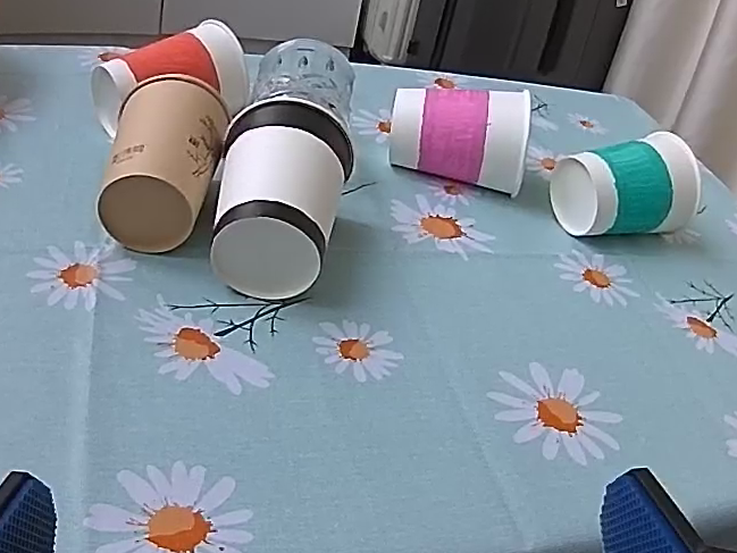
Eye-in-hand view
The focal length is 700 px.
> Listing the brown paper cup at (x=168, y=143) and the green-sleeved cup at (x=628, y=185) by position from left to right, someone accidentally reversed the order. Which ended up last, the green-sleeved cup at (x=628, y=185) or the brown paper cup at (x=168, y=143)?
The brown paper cup.
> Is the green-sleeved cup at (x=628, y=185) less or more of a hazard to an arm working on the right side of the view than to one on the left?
More.
